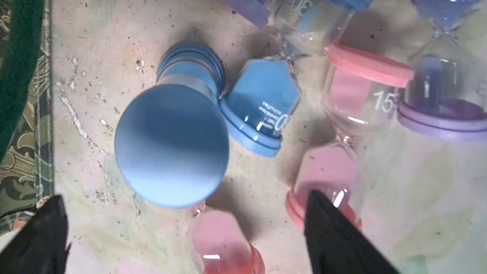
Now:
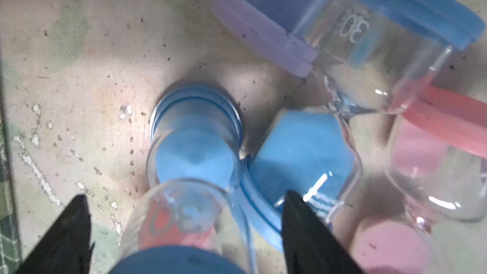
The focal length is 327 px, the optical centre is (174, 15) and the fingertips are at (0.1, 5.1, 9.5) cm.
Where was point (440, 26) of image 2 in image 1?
out of view
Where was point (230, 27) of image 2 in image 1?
out of view
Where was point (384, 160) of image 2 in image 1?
[324, 103]
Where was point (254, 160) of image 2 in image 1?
[229, 95]
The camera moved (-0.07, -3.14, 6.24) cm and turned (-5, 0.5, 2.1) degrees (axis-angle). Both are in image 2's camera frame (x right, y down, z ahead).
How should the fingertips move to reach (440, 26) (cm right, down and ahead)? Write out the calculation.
Same point in image 1: out of view, so can't triangulate
Estimated depth ≈ 10.5 cm
Right of the camera = (x − centre x) × depth ÷ focal length = (440 − 174) × 10.5 ÷ 327 = 8.5 cm
Down from the camera = (y − centre y) × depth ÷ focal length = (26 − 15) × 10.5 ÷ 327 = 0.4 cm
Offset = (right, down, depth) − fingertips = (8.5, 0.4, 10.5) − (0.1, 5.1, 9.5) = (8.4, -4.7, 1.0) cm
Would closing now pinch that exact spot? no
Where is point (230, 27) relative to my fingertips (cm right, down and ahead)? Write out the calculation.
Same point in image 1: out of view, so can't triangulate
Estimated depth ≈ 11.5 cm
Right of the camera = (x − centre x) × depth ÷ focal length = (230 − 174) × 11.5 ÷ 327 = 2.0 cm
Down from the camera = (y − centre y) × depth ÷ focal length = (27 − 15) × 11.5 ÷ 327 = 0.4 cm
Offset = (right, down, depth) − fingertips = (2.0, 0.4, 11.5) − (0.1, 5.1, 9.5) = (1.9, -4.7, 2.0) cm
Would closing now pinch that exact spot? no
